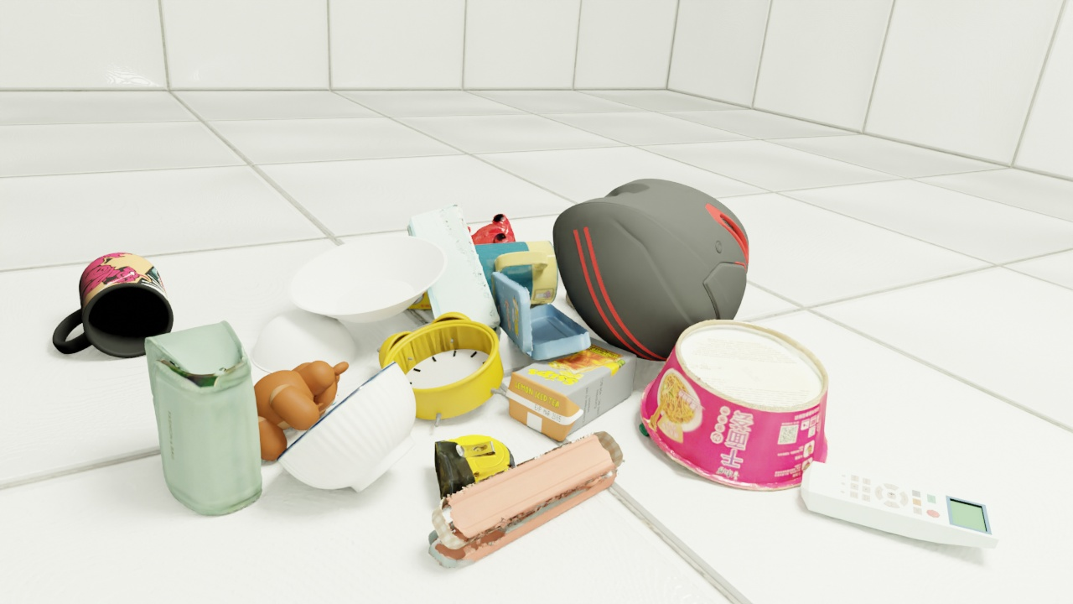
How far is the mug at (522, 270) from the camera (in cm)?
96.7
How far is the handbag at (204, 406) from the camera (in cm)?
59.1
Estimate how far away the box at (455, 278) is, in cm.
89.9
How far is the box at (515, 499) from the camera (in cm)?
60.1
